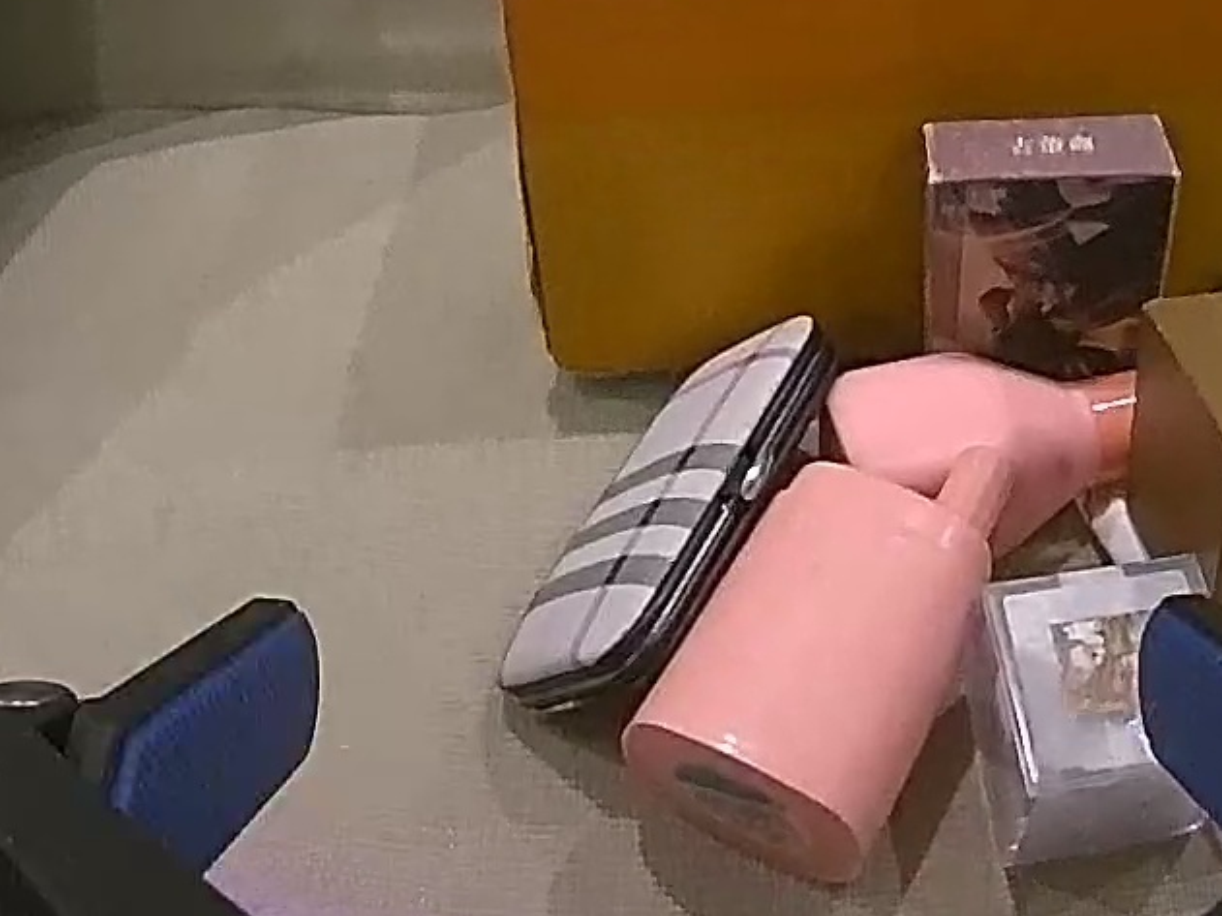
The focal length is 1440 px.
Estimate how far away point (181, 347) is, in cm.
41.8
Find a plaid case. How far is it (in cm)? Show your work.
Location: (665, 512)
Opposite edges: (541, 711), (807, 317)
Span in pixels = √((807 - 541)² + (711 - 317)²) = 475 px
Actual span ≈ 10.4 cm
Depth = focal length × actual span / span in pixels = 1440 × 10.4 / 475 = 31.5 cm
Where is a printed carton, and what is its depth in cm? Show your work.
Location: (1046, 231)
Opposite edges: (1051, 121), (1053, 379)
Span in pixels = √((1053 - 1051)² + (379 - 121)²) = 258 px
Actual span ≈ 6.0 cm
Depth = focal length × actual span / span in pixels = 1440 × 6.0 / 258 = 33.5 cm
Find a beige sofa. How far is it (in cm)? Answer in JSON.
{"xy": [181, 337], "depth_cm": 42.2}
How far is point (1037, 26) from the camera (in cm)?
32.0
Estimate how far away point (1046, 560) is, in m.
0.31
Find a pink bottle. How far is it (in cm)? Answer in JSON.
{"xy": [810, 686], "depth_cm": 25.7}
